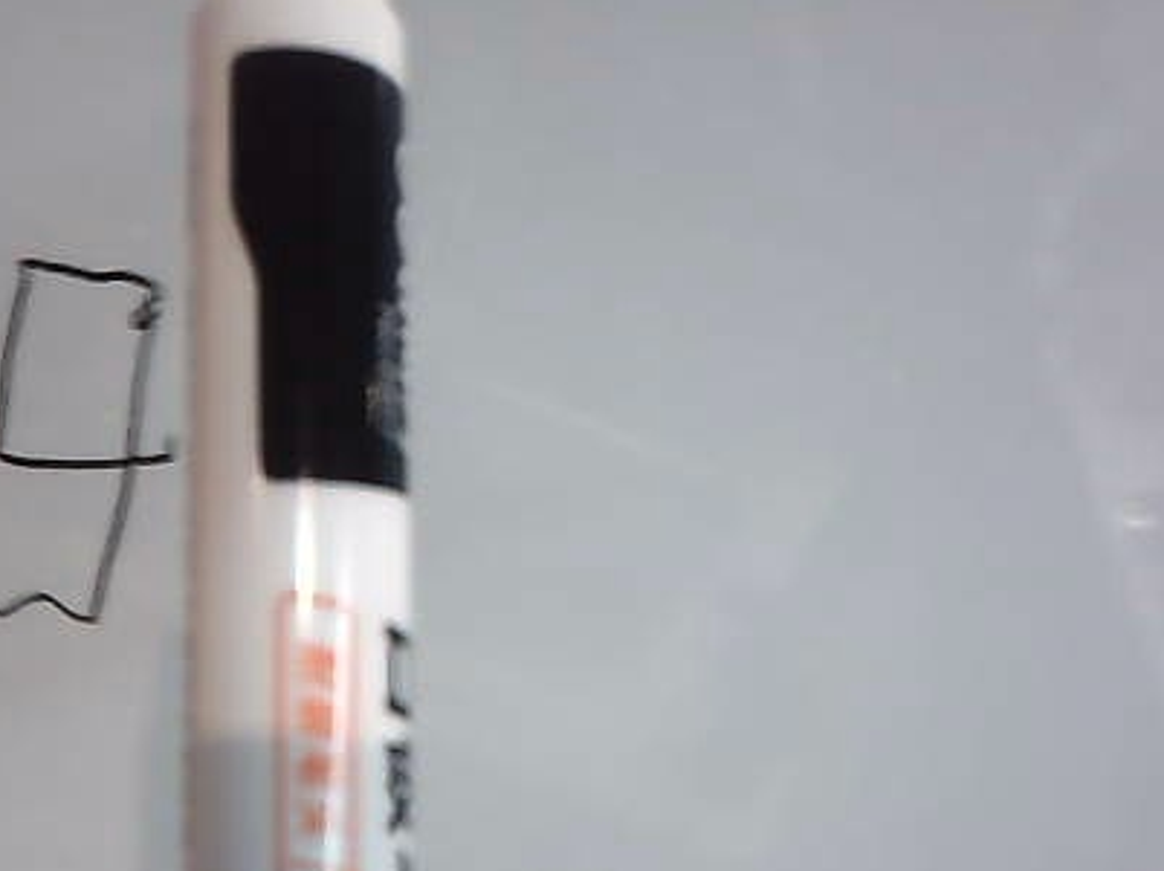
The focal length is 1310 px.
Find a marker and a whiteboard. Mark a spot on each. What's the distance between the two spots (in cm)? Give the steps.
Marker: pixel (299, 695), depth ≈ 8.0 cm
Whiteboard: pixel (835, 609), depth ≈ 36.2 cm
Difference across the image ≈ 11.6 cm
Depth difference = 36.2 − 8.0 = 28.2 cm
Distance = √(difference across the image² + depth difference²) = √(11.6² + 28.2²) = 30.5 cm
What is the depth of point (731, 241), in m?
0.33
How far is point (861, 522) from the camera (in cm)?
34.8
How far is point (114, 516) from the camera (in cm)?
41.9
